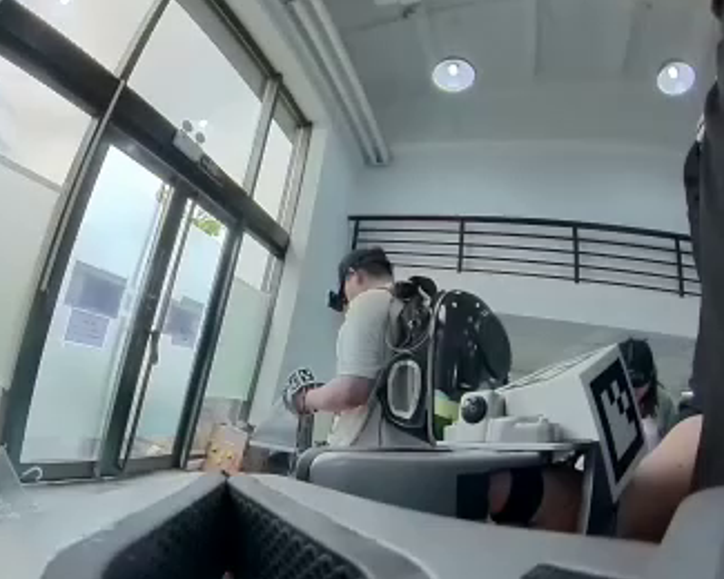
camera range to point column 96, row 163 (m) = 1.62
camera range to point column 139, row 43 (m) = 1.79
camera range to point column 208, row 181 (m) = 2.61
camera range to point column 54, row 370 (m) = 1.42
